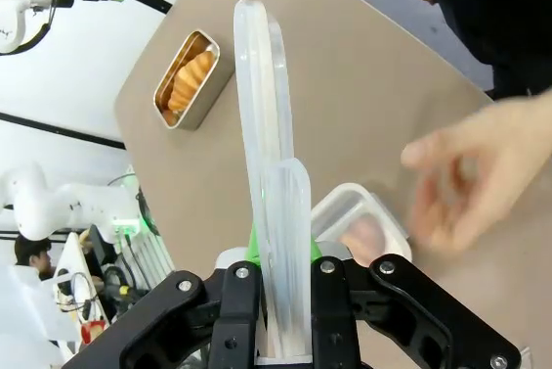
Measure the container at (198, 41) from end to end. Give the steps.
Physical size ≈ 19.0 cm
Edges: (165, 125), (216, 44)
Apparent size = √((216 − 165)² + (125 − 44)²) = 96 px
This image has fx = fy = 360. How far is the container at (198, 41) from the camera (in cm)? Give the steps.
Distance from the camera = focal length × physical size ÷ apparent size = 360 × 19.0 ÷ 96 = 71.2 cm
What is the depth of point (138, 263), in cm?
94.3
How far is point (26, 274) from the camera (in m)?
1.046
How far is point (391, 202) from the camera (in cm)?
44.3
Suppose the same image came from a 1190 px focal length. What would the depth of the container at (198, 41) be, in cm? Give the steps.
Distance from the camera = focal length × physical size ÷ apparent size = 1190 × 19.0 ÷ 96 = 235.5 cm
